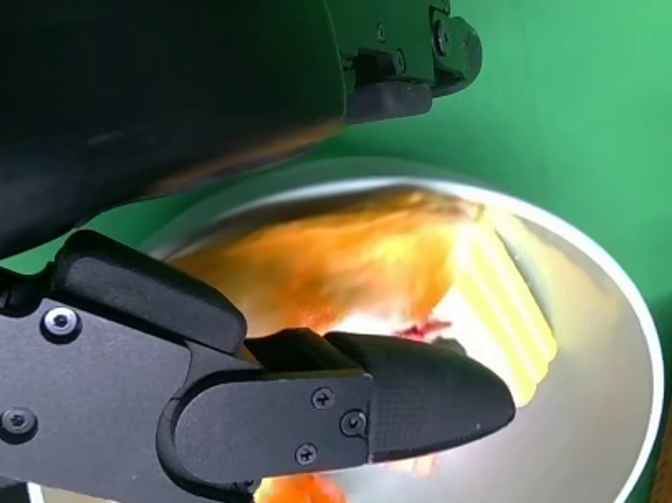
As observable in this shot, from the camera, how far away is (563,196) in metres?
0.265

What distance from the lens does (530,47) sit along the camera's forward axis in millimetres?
235

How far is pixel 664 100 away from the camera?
248 mm

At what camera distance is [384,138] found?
0.805 feet

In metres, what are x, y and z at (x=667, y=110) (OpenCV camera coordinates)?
(0.128, -0.055, 0.250)

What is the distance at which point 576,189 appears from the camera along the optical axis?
0.867ft

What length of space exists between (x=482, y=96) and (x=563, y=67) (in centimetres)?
3.1

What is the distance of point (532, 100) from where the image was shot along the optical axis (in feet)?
0.801

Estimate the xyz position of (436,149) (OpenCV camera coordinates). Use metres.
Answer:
(0.038, -0.038, 0.250)

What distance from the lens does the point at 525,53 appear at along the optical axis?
0.772 feet

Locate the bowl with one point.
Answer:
[629,344]

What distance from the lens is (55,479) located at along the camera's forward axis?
0.102 metres

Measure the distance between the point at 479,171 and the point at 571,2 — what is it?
6.6cm
